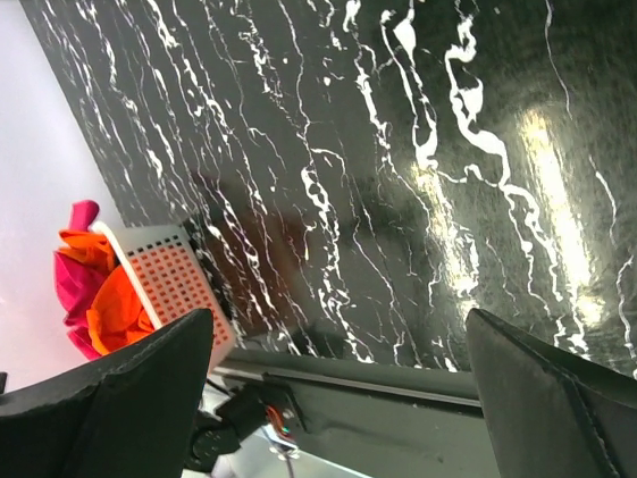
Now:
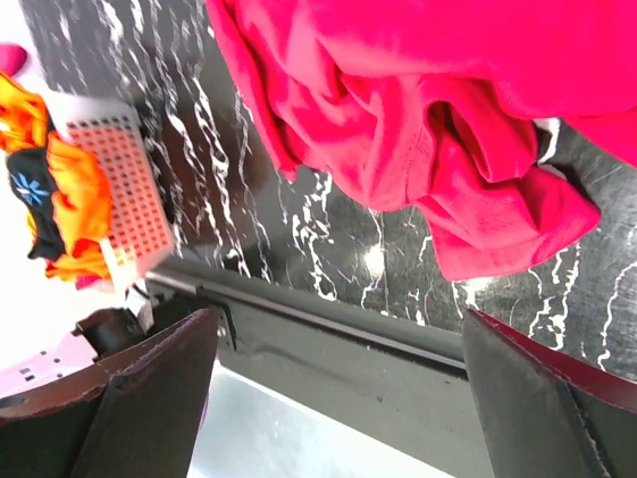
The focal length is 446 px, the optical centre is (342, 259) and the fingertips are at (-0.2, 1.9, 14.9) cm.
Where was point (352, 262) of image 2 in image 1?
[376, 322]
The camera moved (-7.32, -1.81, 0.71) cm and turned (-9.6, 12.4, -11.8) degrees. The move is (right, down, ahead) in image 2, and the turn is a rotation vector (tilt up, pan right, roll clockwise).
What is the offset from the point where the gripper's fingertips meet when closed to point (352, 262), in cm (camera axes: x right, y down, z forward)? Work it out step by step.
Same point in image 1: (376, 322)
Lens distortion: small
Without the rotation = (376, 322) rotated by (9.6, -12.4, 11.8) degrees = (274, 243)
Disparity in x = 274 - 352 = -78 px
Pixels from centre = 274 - 342 = -68 px
Depth = (focal length * move right - pixels from centre * move ahead) / disparity = (446 * (-7.32) - (-68) * 0.71) / (-78) = (-3264.72 - (-48.28)) / (-78) = -3216.44 / (-78) = 41.2 cm
Right of the camera = (x - centre x) * depth / focal length = (352 - 342) * 41.2 / 446 = 0.9 cm
Down from the camera = (y - centre y) * depth / focal length = (262 - 259) * 41.2 / 446 = 0.3 cm
Offset = (right, down, depth) - fingertips = (0.9, 0.3, 41.2) - (-0.2, 1.9, 14.9) = (1.1, -1.6, 26.3) cm
Would closing now pinch that exact spot? no
